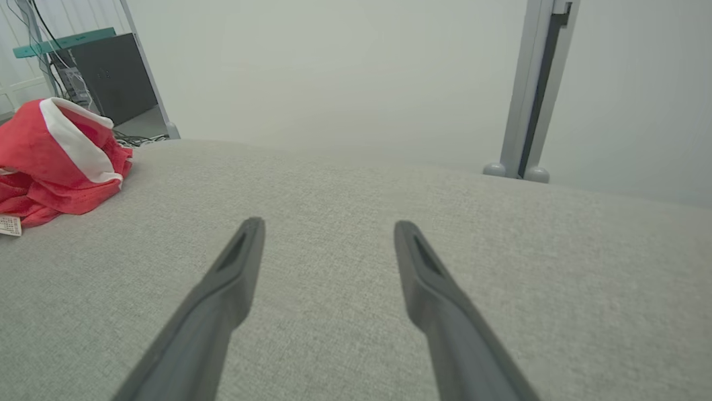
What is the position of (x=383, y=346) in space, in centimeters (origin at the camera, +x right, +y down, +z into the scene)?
(1.5, 8.1, 18.2)

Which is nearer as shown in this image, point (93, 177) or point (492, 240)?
point (492, 240)

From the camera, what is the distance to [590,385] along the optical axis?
15.9 centimetres

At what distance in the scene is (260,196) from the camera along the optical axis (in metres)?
0.34

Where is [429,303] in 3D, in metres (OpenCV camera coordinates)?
(0.017, 0.024, 0.079)

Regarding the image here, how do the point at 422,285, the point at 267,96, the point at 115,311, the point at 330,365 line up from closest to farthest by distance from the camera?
1. the point at 422,285
2. the point at 330,365
3. the point at 115,311
4. the point at 267,96

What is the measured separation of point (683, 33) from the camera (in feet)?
1.43

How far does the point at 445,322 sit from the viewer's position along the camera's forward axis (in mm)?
72

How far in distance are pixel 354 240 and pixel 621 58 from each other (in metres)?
0.49

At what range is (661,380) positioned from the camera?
6.22 inches

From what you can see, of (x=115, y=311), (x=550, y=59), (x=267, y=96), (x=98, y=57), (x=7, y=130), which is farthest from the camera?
(x=98, y=57)

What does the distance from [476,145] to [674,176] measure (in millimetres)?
297

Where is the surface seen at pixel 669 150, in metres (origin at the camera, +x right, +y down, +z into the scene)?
(0.469, -0.074, 0.506)

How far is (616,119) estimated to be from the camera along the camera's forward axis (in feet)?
1.71

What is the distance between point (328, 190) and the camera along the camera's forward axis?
1.120 ft

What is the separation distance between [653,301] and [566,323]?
0.06 metres

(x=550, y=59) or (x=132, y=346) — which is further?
(x=550, y=59)

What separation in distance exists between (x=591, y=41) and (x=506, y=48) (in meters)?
0.11

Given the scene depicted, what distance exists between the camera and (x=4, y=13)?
190.7 cm

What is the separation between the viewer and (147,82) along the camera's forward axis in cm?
201.4

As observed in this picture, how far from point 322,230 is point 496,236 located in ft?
0.45

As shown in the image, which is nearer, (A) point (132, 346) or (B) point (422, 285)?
(B) point (422, 285)

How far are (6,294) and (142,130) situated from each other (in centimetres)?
179.0
